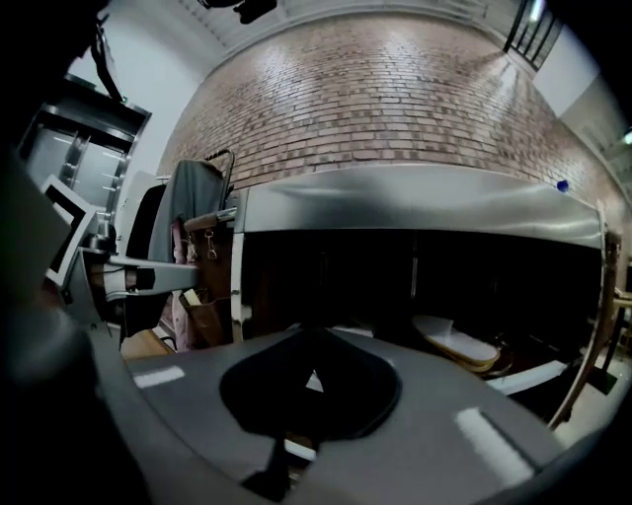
distance the spot at pixel (397, 195) and the spot at pixel (311, 147)
Give it in millimeters. Number only.
777
distance the spot at pixel (282, 173) and the spot at pixel (398, 178)
Give it in millimeters. Number only.
763
distance the spot at pixel (254, 196) and the spot at pixel (354, 190)
Give it in millimeters. Number only.
156
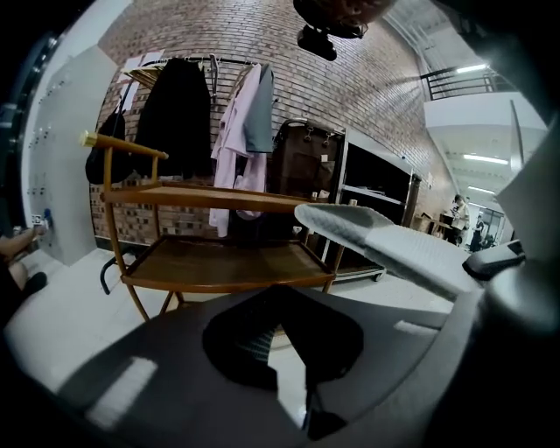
distance the spot at pixel (371, 127) and the clothes rack located at (210, 113)
Give it in millimeters. Number only.
1592
distance the spot at pixel (369, 123) and the spot at pixel (310, 139)
Give it in millimeters. Number only.
1199
distance the spot at pixel (355, 283) and the spot at pixel (224, 122)
Give it in millimeters. Number only.
1647
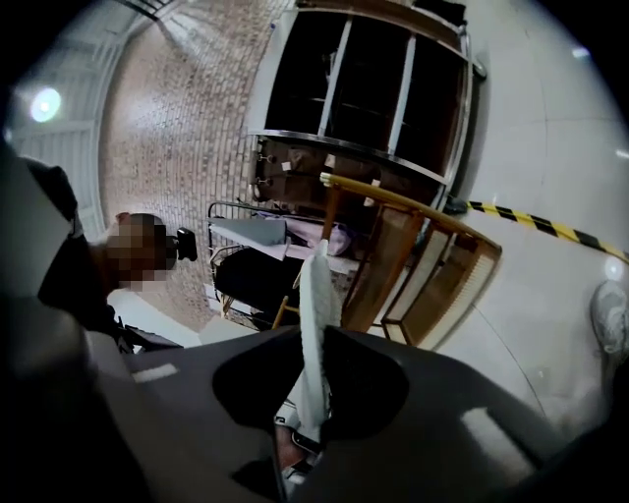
distance the cart located at (424, 245) and the spot at pixel (196, 206)
Give it in millimeters. Number only.
1793
distance the spot at pixel (262, 159) and the spot at pixel (214, 172)
Give it in millimeters. Number only.
794
distance the spot at pixel (407, 280) and the spot at pixel (383, 221)
Give it in millimeters. Number only.
391
